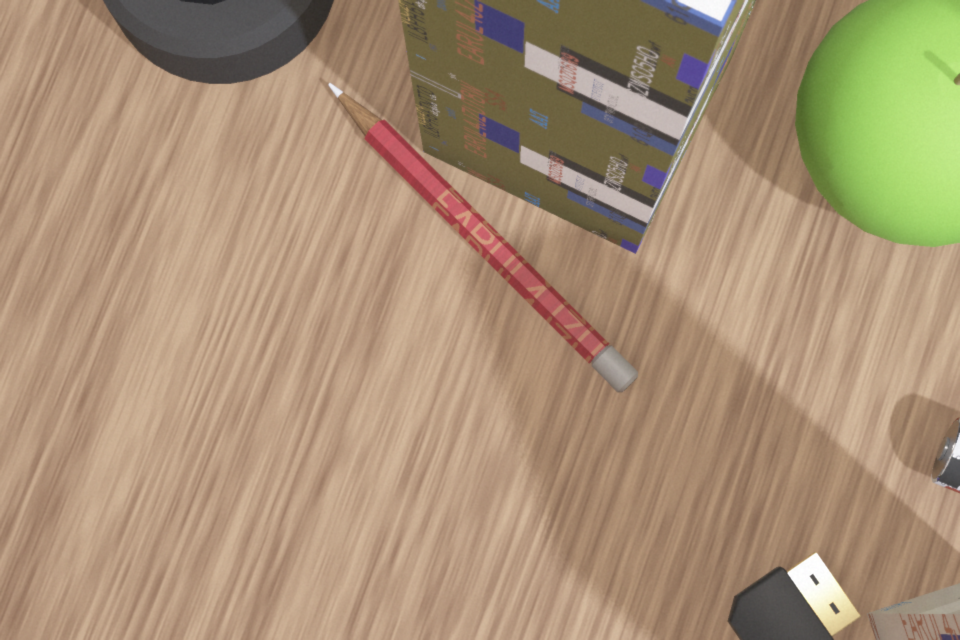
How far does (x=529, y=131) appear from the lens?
479mm

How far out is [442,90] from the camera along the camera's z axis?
1.580ft

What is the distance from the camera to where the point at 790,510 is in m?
0.545

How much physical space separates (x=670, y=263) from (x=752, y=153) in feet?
0.142

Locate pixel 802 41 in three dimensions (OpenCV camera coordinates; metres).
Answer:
(0.101, -0.087, 0.568)

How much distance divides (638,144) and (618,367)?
11.7 centimetres

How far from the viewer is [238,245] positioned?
560mm

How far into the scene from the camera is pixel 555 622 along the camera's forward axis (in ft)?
1.774

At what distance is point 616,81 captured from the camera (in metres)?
0.403

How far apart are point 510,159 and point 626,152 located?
0.232 ft

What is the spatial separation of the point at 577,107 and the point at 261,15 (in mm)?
138

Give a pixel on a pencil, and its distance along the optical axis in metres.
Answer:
(491, 245), 0.551 metres

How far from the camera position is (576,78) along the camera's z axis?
0.415m

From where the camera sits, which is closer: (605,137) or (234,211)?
(605,137)

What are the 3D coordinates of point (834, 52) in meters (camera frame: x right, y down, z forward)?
(0.100, -0.076, 0.512)

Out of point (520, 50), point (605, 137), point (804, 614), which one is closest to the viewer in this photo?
point (520, 50)

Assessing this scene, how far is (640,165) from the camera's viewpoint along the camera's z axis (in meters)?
0.459

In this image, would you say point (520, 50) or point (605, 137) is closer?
point (520, 50)
